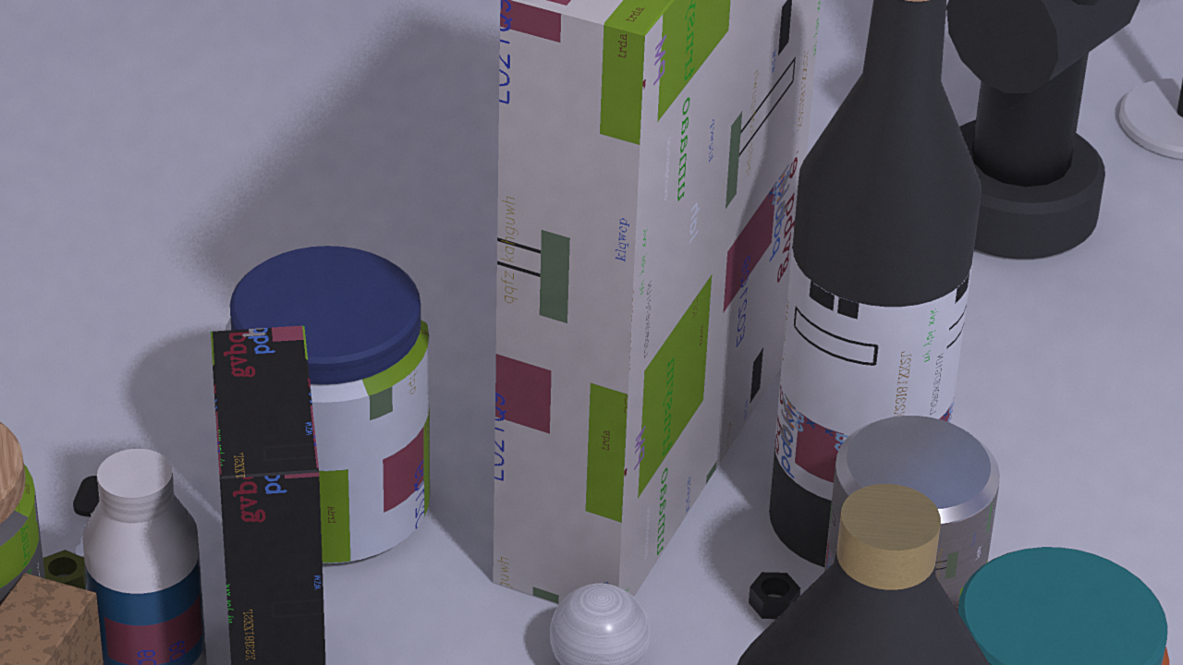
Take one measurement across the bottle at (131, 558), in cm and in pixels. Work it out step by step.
Physical size ≈ 4.6 cm
Edges: (85, 562), (199, 554)
Size in the image = √((199 − 85)² + (562 − 554)²) = 114 px
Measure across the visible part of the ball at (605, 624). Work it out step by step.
Physical size ≈ 4.1 cm
Edges: (551, 624), (648, 624)
Size in the image = 648 − 551 = 97 px
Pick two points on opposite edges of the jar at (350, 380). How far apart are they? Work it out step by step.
Physical size ≈ 13.6 cm
Edges: (295, 249), (414, 530)
Size in the image = √((414 − 295)² + (530 − 249)²) = 305 px
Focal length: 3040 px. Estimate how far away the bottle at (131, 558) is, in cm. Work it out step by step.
Depth = focal length × physical size ÷ size in the image = 3040 × 4.6 ÷ 114 = 122.7 cm
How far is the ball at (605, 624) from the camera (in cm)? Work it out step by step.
Depth = focal length × physical size ÷ size in the image = 3040 × 4.1 ÷ 97 = 128.5 cm
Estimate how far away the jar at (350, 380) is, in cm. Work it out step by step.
Depth = focal length × physical size ÷ size in the image = 3040 × 13.6 ÷ 305 = 135.6 cm
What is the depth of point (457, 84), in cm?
164.0
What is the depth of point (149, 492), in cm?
121.0
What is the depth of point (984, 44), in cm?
147.3
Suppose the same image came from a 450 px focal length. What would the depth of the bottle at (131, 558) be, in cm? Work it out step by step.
Depth = focal length × physical size ÷ size in the image = 450 × 4.6 ÷ 114 = 18.2 cm
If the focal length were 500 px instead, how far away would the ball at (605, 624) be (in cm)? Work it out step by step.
Depth = focal length × physical size ÷ size in the image = 500 × 4.1 ÷ 97 = 21.1 cm
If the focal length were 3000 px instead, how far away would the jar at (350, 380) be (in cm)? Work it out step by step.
Depth = focal length × physical size ÷ size in the image = 3000 × 13.6 ÷ 305 = 133.8 cm
